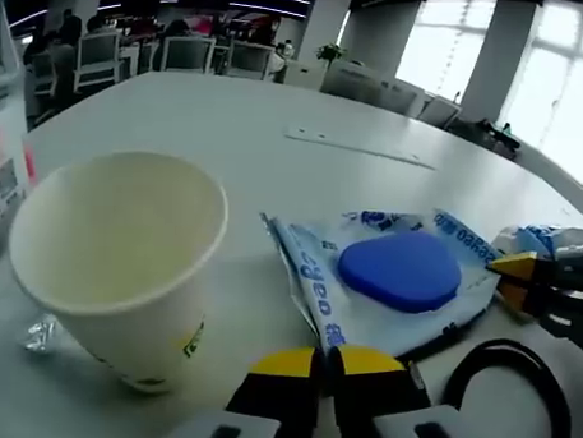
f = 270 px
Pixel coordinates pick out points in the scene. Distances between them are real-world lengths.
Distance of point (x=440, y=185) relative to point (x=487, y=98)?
285.1 cm
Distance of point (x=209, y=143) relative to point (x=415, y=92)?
115.6 cm
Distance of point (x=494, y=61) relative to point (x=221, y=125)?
326.4 cm
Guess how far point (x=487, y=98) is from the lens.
215.7 cm
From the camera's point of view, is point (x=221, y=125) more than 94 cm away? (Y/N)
N
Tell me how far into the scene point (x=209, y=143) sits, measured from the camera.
32.9 cm
